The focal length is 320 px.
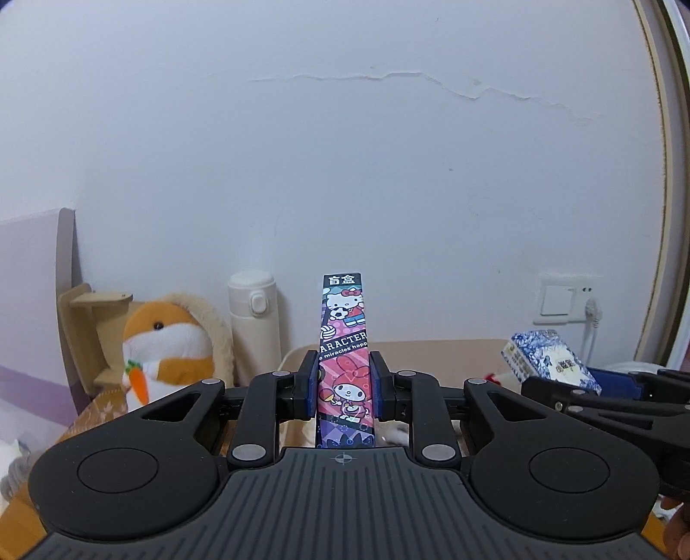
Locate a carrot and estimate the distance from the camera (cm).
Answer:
(139, 386), 28.2 cm

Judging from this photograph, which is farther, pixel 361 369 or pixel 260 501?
pixel 361 369

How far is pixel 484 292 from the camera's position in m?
0.465

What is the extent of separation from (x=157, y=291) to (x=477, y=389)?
0.484 m

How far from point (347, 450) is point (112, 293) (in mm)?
502

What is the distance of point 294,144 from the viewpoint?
0.396m

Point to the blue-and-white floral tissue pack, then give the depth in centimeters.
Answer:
(550, 360), 16.3 centimeters

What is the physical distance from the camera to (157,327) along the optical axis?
0.306 m

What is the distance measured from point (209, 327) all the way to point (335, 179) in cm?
24.5

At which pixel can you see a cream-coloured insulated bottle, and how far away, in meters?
(255,319), 0.388 meters

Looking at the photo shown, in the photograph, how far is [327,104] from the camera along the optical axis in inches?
15.06

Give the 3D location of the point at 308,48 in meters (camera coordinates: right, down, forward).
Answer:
(-0.049, -0.323, 0.357)

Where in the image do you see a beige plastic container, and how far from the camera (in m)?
(431, 347), 0.366 m

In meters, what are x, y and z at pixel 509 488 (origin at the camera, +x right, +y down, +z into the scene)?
(0.031, 0.039, 0.045)

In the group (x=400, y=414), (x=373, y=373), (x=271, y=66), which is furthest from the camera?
(x=271, y=66)

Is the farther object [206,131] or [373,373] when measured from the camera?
[206,131]

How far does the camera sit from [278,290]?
45.1 centimetres

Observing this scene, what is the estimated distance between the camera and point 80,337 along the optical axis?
0.384m

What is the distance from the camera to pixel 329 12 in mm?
339

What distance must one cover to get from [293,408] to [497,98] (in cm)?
49.1

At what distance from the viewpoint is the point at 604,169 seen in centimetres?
41.3
